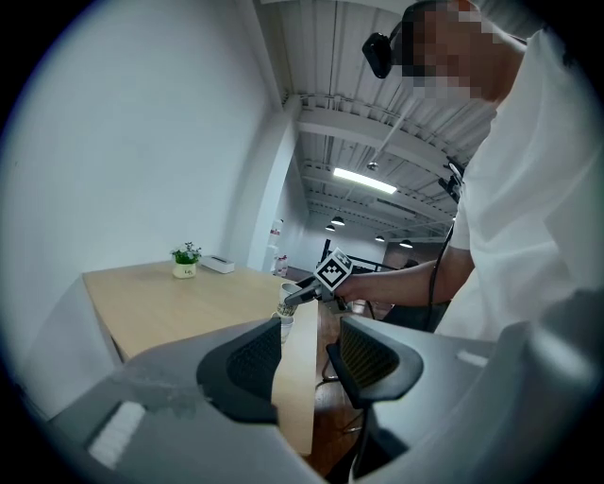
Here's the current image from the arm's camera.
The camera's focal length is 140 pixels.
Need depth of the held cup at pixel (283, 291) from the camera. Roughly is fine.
Approximately 0.4 m
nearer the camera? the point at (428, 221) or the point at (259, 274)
The point at (259, 274)
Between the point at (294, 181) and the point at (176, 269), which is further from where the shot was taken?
The point at (294, 181)
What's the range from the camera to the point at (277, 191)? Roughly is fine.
Approximately 1.7 m
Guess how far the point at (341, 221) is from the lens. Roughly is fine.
Approximately 4.2 m
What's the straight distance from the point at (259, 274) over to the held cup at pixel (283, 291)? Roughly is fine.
Approximately 0.7 m
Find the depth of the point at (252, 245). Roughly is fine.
Approximately 1.4 m
